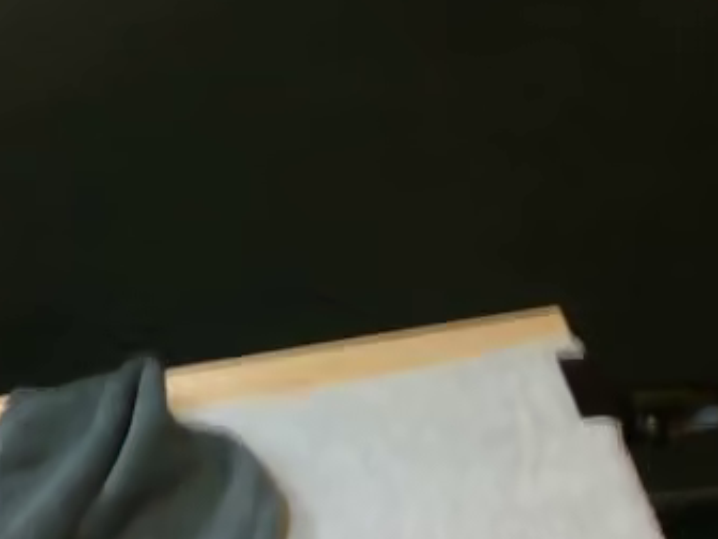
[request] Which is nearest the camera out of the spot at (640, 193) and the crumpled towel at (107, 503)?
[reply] the crumpled towel at (107, 503)
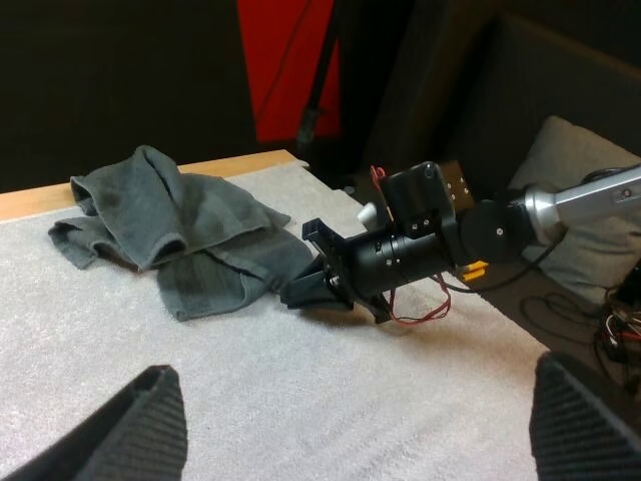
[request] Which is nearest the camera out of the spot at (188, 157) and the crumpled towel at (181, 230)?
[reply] the crumpled towel at (181, 230)
